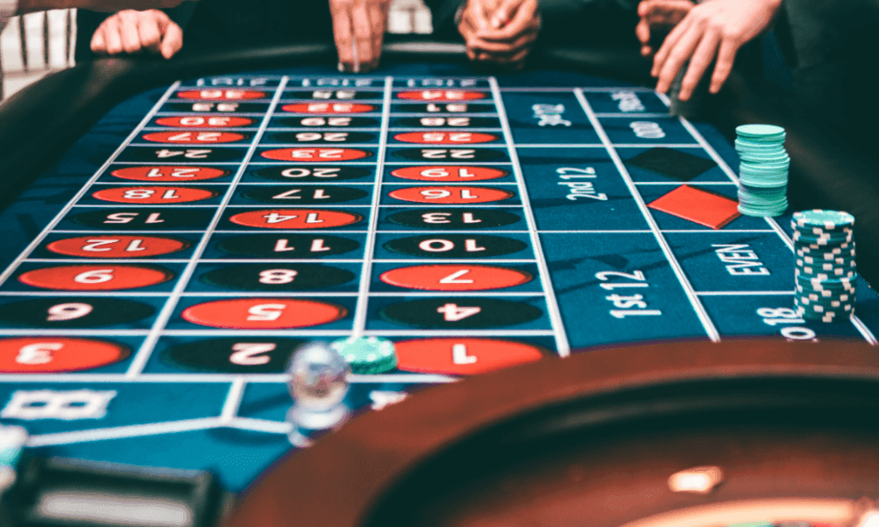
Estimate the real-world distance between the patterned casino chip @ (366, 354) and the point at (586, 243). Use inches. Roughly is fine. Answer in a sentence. As the crow flies, the patterned casino chip @ (366, 354) to the point at (586, 243) is 10 in.
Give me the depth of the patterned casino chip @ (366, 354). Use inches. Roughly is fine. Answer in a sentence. From where the picture was taken, the patterned casino chip @ (366, 354) is about 30 in away.
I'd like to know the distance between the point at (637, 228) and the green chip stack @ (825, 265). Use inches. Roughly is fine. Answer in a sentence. The green chip stack @ (825, 265) lies at a distance from the point at (637, 228) of about 7 in.
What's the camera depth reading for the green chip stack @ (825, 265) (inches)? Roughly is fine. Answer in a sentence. In this image, the depth of the green chip stack @ (825, 265) is roughly 33 in.
